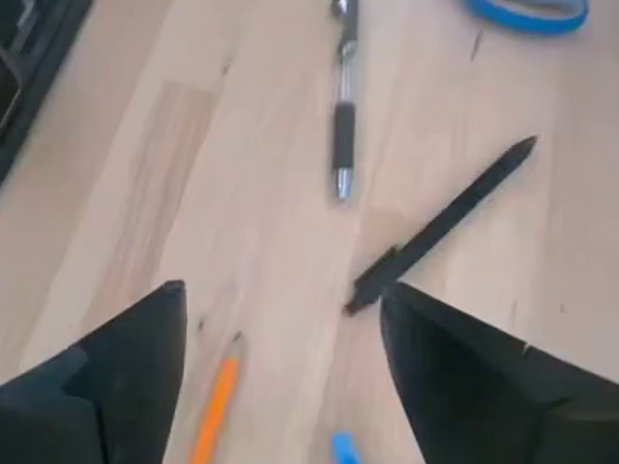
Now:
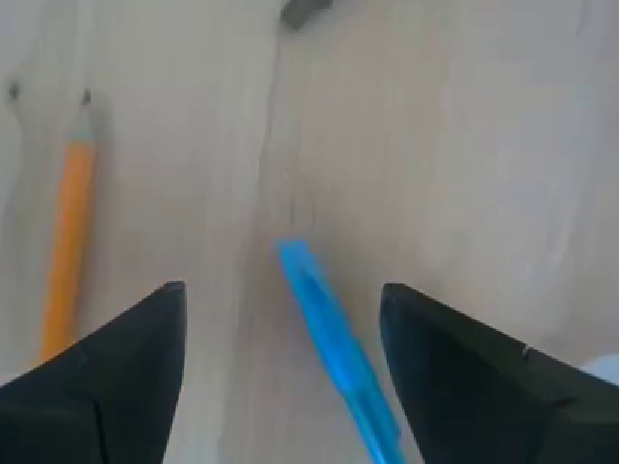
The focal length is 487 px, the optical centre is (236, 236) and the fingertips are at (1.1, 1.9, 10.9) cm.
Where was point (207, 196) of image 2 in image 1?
[294, 398]
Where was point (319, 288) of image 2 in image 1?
out of view
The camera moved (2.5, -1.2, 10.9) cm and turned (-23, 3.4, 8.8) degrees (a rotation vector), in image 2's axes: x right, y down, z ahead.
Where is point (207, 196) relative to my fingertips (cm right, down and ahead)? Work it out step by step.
In image 1: (294, 398)
Lens distortion: small
With the camera's turn undone = (294, 398) rotated by (23, -3.4, -8.8) degrees = (271, 189)
Disparity in x = 271 - 207 = 64 px
Pixels from centre = 271 - 236 = 35 px
Depth = (focal length × move right - pixels from centre × move ahead) / disparity = (487 × 2.5 - 35 × 10.9) / 64 = (1217.5 - 381.5) / 64 = 836 / 64 = 13.1 cm
Right of the camera = (x - centre x) × depth / focal length = (207 - 236) × 13.1 / 487 = -0.8 cm
Down from the camera = (y - centre y) × depth / focal length = (196 - 236) × 13.1 / 487 = -1.1 cm
Offset = (right, down, depth) - fingertips = (-0.8, -1.1, 13.1) - (1.1, 1.9, 10.9) = (-1.9, -3.0, 2.2) cm
Would closing now pinch that exact spot? no
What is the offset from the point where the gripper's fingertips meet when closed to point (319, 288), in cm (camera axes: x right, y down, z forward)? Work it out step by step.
In image 1: out of view, so can't triangulate
Depth ≈ 12.2 cm
Right of the camera = (x - centre x) × depth / focal length = (319 - 236) × 12.2 / 487 = 2.1 cm
Down from the camera = (y - centre y) × depth / focal length = (288 - 236) × 12.2 / 487 = 1.3 cm
Offset = (right, down, depth) - fingertips = (2.1, 1.3, 12.2) - (1.1, 1.9, 10.9) = (1.0, -0.6, 1.3) cm
Would closing now pinch that exact spot? maybe
